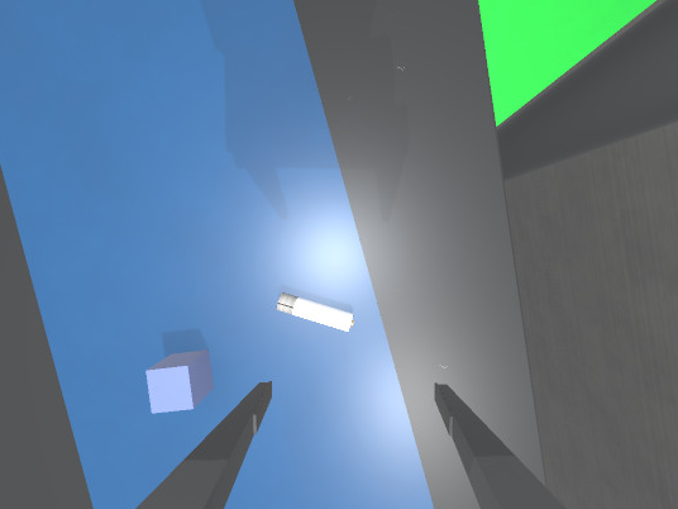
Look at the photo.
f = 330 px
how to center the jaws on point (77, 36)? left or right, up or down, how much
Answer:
Left 17.2cm, up 16.2cm.
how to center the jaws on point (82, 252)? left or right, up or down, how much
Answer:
Left 16.9cm, up 2.8cm.
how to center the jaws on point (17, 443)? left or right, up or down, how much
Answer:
Left 21.4cm, down 9.4cm.
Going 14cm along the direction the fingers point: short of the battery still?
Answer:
No.
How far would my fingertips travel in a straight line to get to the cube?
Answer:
12.3cm.
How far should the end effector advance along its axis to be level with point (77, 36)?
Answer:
11.3cm.
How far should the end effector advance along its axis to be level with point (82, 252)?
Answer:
10.3cm.
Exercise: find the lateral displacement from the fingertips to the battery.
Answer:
Left 2.1cm.
